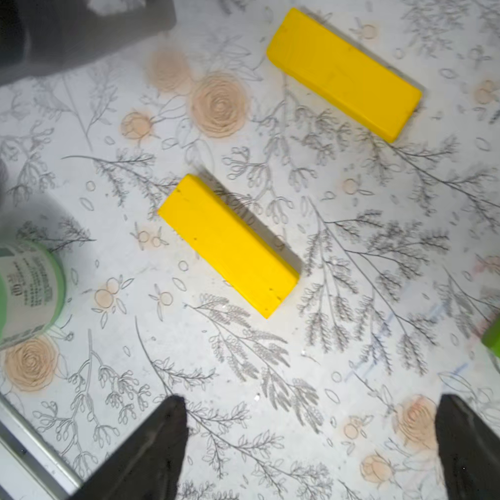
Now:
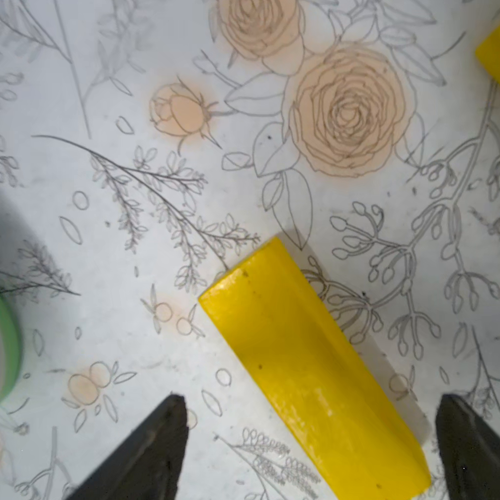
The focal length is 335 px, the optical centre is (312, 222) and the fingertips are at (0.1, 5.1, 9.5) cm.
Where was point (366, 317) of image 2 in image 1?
[252, 208]
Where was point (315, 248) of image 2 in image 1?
[218, 178]
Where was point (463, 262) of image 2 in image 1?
[294, 163]
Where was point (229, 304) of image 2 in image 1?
[173, 209]
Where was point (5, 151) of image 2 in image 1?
[47, 170]
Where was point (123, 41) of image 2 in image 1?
[102, 98]
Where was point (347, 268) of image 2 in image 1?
[237, 183]
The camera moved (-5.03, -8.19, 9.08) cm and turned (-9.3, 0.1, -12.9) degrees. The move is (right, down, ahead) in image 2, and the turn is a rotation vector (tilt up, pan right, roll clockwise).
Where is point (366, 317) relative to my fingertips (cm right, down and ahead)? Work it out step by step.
In image 1: (252, 208)
Lens distortion: small
With the camera's turn undone = (252, 208) rotated by (9.3, -0.1, 12.9) degrees = (261, 140)
Parallax in y = 140 - 317 = -177 px
Pixels from centre = 140 - 222 = -82 px
Depth = (focal length * move down - pixels from centre * move ahead) / parallax = (335 * (-8.19) - (-82) * 9.08) / (-177) = (-2743.65 - (-744.56)) / (-177) = -1999.09 / (-177) = 11.3 cm
Right of the camera ≈ 1.8 cm
Down from the camera ≈ 3.0 cm
From the fingertips = (right, down, depth) - fingertips = (1.8, 3.0, 11.3) - (0.1, 5.1, 9.5) = (1.7, -2.1, 1.8) cm
If I closed now, would that point be between the fingertips? no
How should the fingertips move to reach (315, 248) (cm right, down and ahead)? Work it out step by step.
In image 1: (218, 178)
Lens distortion: small
With the camera's turn undone = (218, 178) rotated by (9.3, -0.1, 12.9) degrees = (233, 100)
Parallax in y = 100 - 248 = -148 px
Pixels from centre = 100 - 222 = -122 px
Depth = (focal length * move down - pixels from centre * move ahead) / parallax = (335 * (-8.19) - (-122) * 9.08) / (-148) = (-2743.65 - (-1107.76)) / (-148) = -1635.89 / (-148) = 11.1 cm
Right of the camera = (x - centre x) * depth / focal length = (315 - 312) * 11.1 / 335 = 0.1 cm
Down from the camera = (y - centre y) * depth / focal length = (248 - 222) * 11.1 / 335 = 0.9 cm
From the fingertips = (right, down, depth) - fingertips = (0.1, 0.9, 11.1) - (0.1, 5.1, 9.5) = (0.0, -4.2, 1.6) cm
If I closed now, would that point be between the fingertips? no
